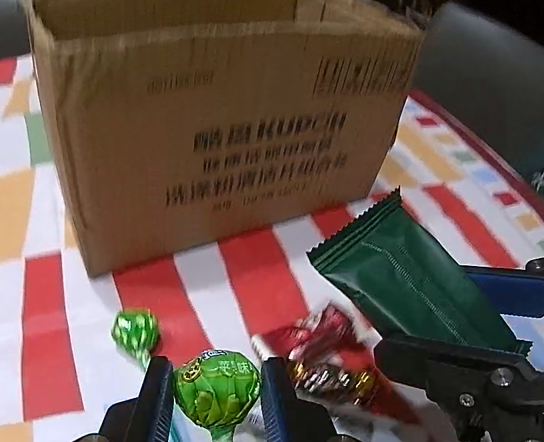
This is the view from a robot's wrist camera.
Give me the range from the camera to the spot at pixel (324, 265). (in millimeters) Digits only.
144
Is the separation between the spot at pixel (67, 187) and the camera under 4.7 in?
No
